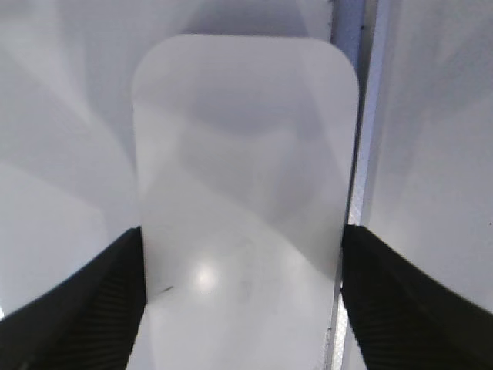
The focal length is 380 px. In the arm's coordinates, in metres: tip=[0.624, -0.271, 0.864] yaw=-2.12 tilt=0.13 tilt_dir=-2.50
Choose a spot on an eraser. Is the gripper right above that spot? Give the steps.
Eraser: at (243, 169)
Where the gripper would land: (244, 250)
Gap right in the image: about -0.001 m
Gap up in the image: about 0.032 m
Image right, in the arm's axes = (cos(yaw), sin(yaw)) = (cos(-2.12), sin(-2.12)) = (-0.522, -0.853)
Image up, in the arm's axes = (-sin(yaw), cos(yaw)) = (0.853, -0.522)
Move = gap right * image right + gap up * image up = -0.001 * (-0.522, -0.853) + 0.032 * (0.853, -0.522) = (0.028, -0.016) m
Target = tip + move = (0.624, -0.271) + (0.028, -0.016) = (0.652, -0.287) m
Length of the move = sqrt(0.028^2 + (-0.016)^2) = 0.032 m
Lined up (within 0.02 m)? 0.032 >= 0.02, so no
